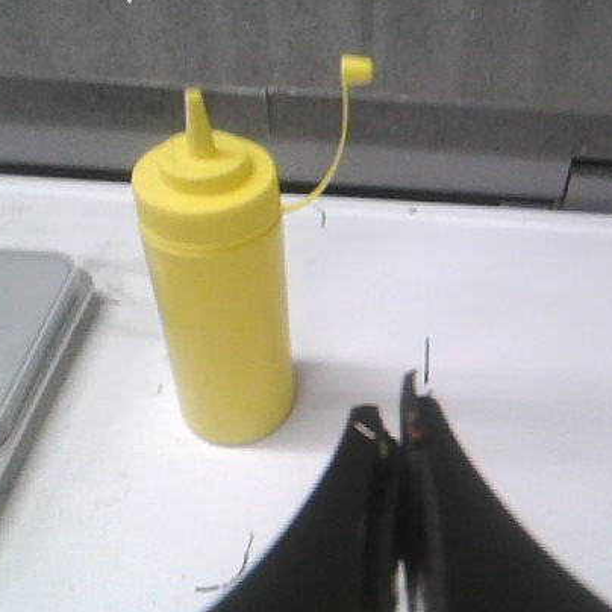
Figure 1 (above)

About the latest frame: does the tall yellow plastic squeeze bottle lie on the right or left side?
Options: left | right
left
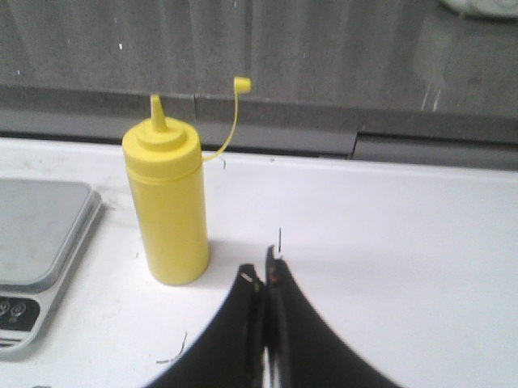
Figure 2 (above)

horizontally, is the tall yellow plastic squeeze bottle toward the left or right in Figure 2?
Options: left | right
left
